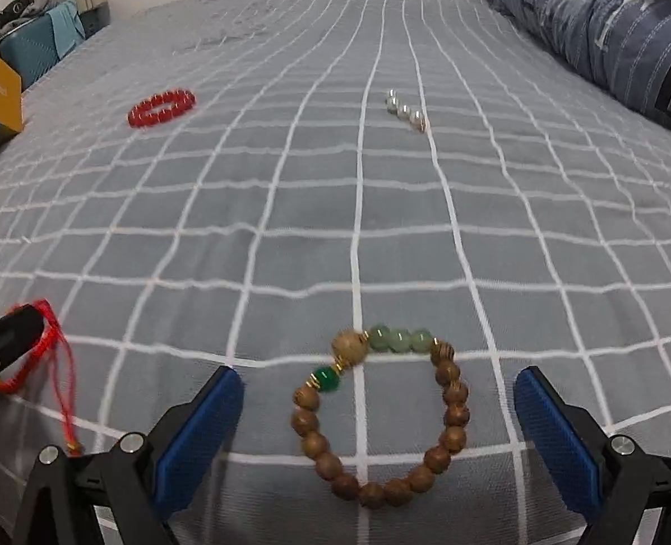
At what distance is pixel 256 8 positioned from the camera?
0.735 m

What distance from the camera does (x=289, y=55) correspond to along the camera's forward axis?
0.403m

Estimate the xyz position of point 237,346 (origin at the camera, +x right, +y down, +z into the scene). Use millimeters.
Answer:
(-37, 28, 125)

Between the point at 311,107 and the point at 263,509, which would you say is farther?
the point at 311,107

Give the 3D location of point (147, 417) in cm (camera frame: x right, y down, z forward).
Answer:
(-7.0, 5.1, 10.4)

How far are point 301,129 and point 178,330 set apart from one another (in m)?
0.166

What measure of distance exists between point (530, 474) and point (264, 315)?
0.113m

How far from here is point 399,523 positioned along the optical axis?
0.081 m

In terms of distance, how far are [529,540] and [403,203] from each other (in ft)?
0.535

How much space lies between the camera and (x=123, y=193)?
19.6cm

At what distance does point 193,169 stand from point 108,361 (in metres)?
0.136

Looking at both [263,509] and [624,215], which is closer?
[263,509]

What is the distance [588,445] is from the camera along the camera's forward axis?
0.189ft

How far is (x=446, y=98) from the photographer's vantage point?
27.2 centimetres

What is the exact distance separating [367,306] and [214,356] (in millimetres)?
63

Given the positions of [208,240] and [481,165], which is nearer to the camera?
[208,240]

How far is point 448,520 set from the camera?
0.079 metres

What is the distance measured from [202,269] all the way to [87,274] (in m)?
0.072

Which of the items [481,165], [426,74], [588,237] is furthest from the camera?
[426,74]

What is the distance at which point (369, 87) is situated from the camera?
0.288 m

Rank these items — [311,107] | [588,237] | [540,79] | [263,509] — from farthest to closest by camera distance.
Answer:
[540,79]
[311,107]
[588,237]
[263,509]

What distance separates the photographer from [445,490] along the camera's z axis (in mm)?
85

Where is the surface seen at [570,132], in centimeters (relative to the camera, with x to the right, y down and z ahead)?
(20.2, -12.7, 23.4)
